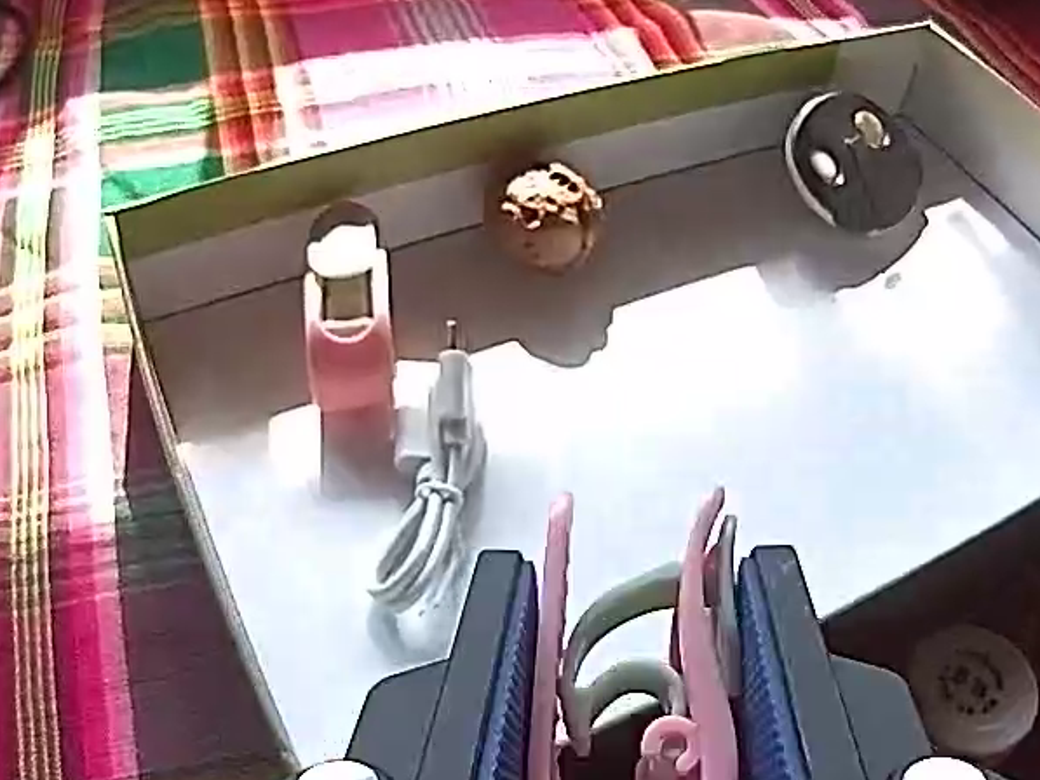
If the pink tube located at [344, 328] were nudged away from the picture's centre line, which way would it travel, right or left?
Left
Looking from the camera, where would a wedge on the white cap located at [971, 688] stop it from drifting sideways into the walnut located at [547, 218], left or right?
Left
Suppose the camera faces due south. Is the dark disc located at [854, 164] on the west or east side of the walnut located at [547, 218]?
West
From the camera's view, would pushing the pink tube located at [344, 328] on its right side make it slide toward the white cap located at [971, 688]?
No
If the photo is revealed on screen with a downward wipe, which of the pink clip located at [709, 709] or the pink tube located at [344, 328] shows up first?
The pink tube
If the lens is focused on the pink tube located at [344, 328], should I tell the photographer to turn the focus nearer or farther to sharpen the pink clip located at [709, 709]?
Nearer
